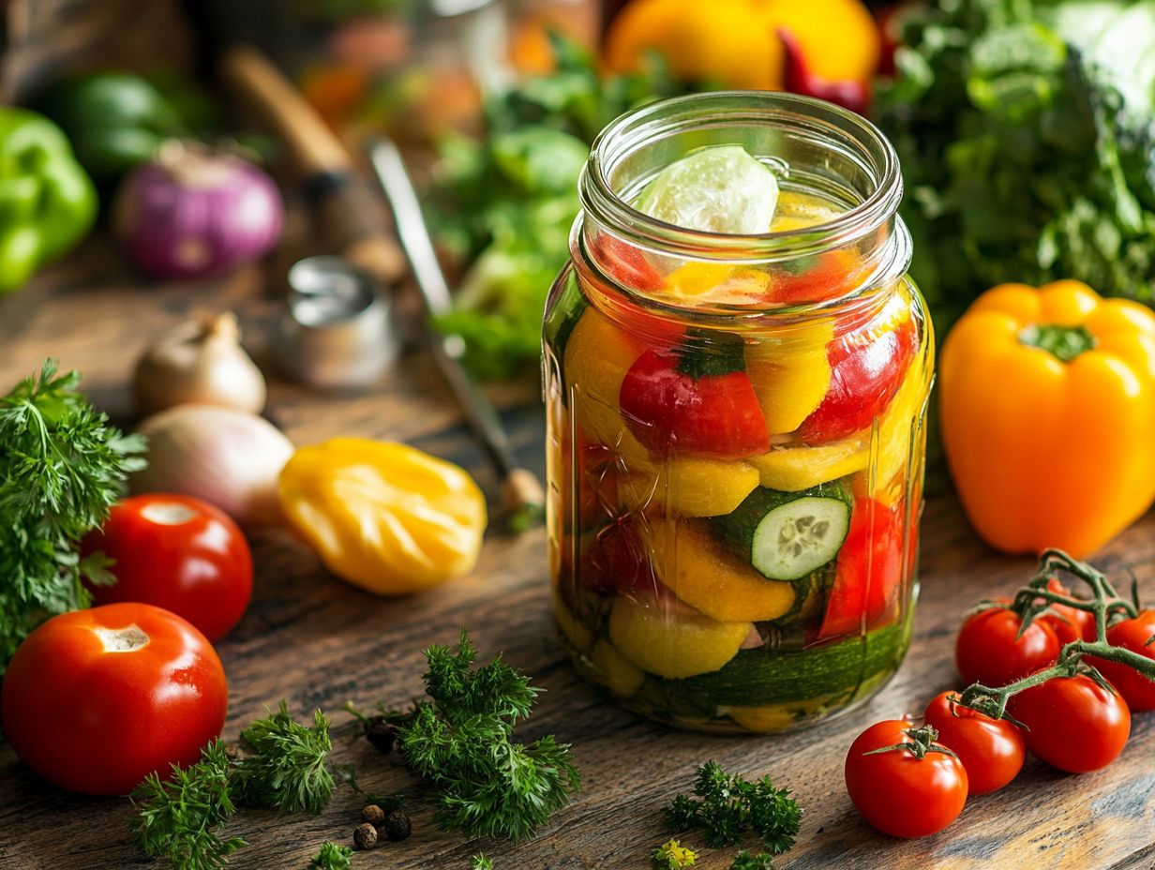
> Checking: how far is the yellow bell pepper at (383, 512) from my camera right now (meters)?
Approximately 0.625 m
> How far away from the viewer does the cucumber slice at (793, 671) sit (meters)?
Approximately 0.568 m
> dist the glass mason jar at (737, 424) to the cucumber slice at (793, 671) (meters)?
Approximately 0.077 m
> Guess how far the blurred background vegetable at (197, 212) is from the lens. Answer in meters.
Approximately 0.767 m
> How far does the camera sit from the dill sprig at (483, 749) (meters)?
Approximately 0.551 m
